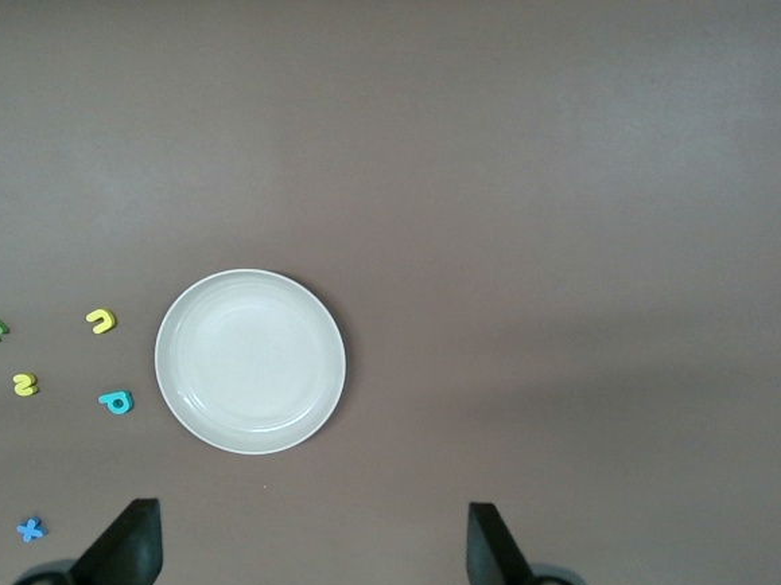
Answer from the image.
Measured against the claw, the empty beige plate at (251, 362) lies left.
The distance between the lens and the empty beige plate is fifty-six centimetres.
